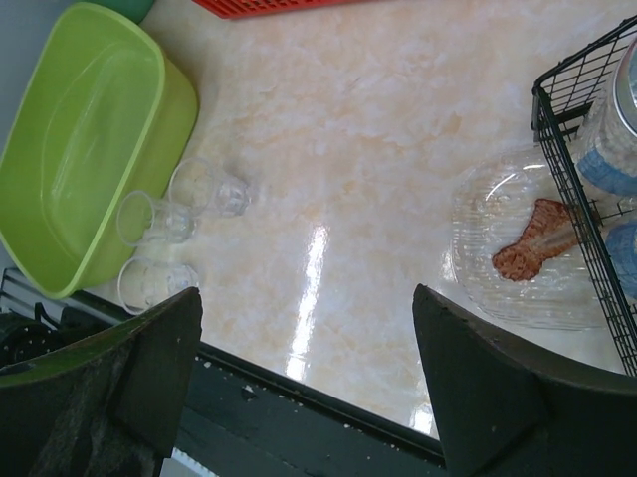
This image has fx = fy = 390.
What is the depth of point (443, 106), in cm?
35.6
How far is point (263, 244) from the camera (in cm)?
43.8
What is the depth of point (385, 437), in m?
0.358
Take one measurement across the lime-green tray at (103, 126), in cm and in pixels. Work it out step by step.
Real size ≈ 34.7 cm
Opposite edges: (34, 283), (143, 30)
Size in the image = √((143 − 34)² + (283 − 30)²) = 275 px
